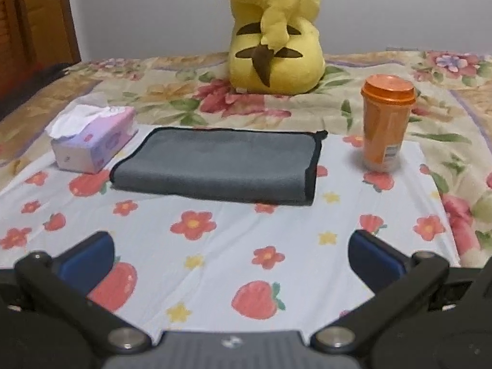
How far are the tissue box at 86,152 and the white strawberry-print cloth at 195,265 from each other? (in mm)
approximately 285 mm
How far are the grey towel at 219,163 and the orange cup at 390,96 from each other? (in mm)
approximately 271 mm
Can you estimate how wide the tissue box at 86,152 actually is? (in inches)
approximately 2.9 in
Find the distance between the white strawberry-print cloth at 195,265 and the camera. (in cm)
approximately 38.2 cm
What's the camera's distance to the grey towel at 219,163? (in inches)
approximately 21.5 in
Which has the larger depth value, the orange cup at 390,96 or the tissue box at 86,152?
the tissue box
